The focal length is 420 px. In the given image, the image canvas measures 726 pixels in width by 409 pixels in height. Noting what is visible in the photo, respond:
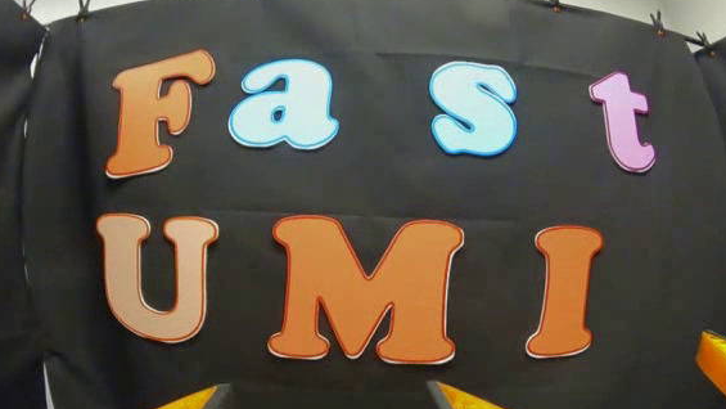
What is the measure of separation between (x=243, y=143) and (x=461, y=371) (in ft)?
2.185

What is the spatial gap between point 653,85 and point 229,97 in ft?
3.160

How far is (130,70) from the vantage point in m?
0.864

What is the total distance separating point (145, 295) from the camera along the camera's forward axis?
2.574ft

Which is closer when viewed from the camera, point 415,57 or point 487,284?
point 487,284

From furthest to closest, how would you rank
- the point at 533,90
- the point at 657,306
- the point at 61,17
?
the point at 61,17 → the point at 533,90 → the point at 657,306

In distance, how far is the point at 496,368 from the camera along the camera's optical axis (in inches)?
26.61

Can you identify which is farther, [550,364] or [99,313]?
[99,313]

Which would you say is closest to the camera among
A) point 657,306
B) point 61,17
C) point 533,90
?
point 657,306

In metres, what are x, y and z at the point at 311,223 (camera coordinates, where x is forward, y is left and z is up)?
(0.763, 0.096, -0.040)

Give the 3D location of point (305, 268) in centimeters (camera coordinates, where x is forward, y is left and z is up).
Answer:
(75.1, 10.7, -13.5)

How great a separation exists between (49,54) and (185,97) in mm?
544

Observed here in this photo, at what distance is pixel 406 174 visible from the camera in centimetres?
76.8

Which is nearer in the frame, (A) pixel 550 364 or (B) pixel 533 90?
(A) pixel 550 364

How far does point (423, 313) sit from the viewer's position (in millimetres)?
717

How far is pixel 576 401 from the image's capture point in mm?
613

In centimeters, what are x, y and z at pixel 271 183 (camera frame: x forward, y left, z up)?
(79.0, 17.8, 4.8)

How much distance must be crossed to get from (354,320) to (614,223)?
542 mm

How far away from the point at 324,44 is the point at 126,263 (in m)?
0.706

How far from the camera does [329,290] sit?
739 mm

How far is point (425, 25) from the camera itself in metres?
0.841

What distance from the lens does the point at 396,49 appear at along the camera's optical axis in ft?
2.703

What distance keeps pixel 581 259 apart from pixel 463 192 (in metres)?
0.266
